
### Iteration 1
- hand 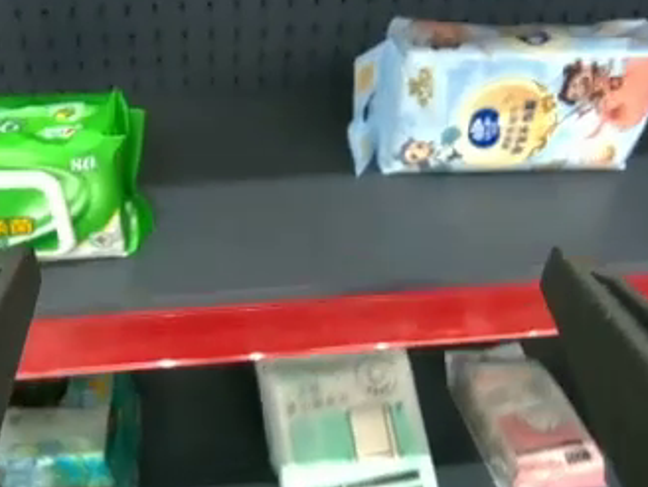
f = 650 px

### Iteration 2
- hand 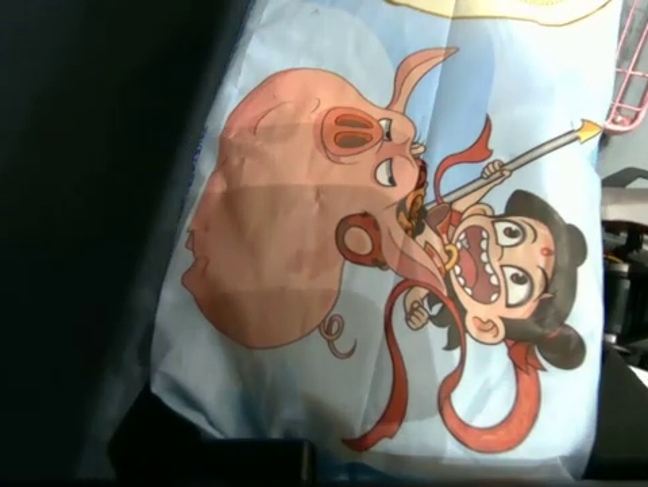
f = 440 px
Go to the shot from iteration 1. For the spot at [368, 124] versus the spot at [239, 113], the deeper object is the spot at [239, 113].
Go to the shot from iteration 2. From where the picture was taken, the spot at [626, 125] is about 107.1 centimetres away.
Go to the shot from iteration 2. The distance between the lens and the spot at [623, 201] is 87.2 centimetres.
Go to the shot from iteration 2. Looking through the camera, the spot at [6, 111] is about 21.6 centimetres away.
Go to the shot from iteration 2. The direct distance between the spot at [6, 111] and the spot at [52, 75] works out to 2.7 centimetres.
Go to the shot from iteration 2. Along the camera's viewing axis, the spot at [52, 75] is 22.2 centimetres out.
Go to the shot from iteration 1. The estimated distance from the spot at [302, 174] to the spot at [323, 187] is 2.3 centimetres.
